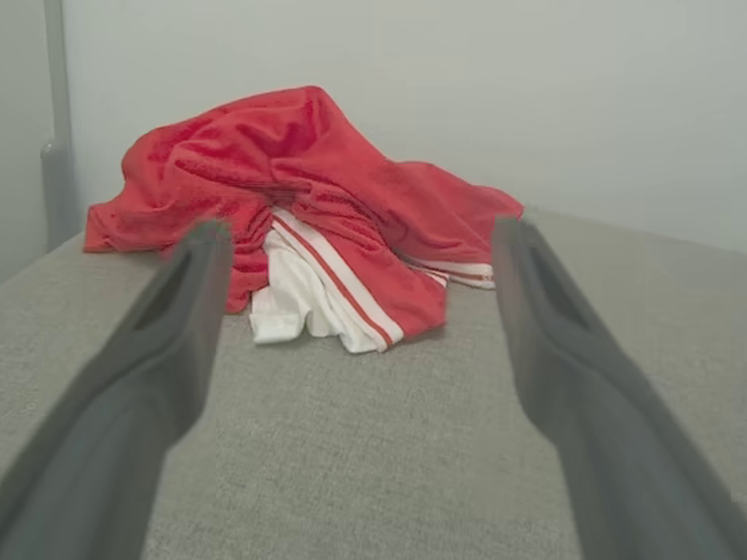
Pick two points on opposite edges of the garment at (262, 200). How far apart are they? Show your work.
True span ≈ 21.4 cm
Edges: (142, 137), (445, 297)
Span in the image = √((445 - 142)² + (297 - 137)²) = 343 px
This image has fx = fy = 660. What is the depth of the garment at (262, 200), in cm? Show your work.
Depth = focal length × true span / span in the image = 660 × 21.4 / 343 = 41.2 cm
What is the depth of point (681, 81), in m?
0.654
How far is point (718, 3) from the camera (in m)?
0.622
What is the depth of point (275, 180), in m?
0.399
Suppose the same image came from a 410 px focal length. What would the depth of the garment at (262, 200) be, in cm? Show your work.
Depth = focal length × true span / span in the image = 410 × 21.4 / 343 = 25.6 cm
